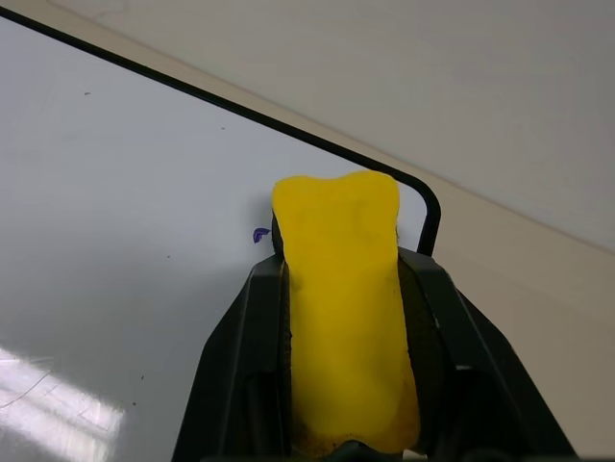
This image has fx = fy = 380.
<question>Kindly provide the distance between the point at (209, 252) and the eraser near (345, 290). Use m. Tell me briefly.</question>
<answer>Roughly 0.054 metres in a straight line.</answer>
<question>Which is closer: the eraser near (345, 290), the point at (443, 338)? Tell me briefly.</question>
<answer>It looks like the point at (443, 338) is nearer.</answer>
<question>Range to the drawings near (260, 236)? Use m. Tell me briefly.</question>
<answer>0.129 metres or so.</answer>
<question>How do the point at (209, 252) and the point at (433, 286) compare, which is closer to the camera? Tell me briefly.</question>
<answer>The nearer one is the point at (433, 286).</answer>
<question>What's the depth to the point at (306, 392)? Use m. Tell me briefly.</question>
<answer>About 0.077 metres.</answer>
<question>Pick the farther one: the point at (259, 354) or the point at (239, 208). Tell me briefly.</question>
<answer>The point at (239, 208) is further.</answer>
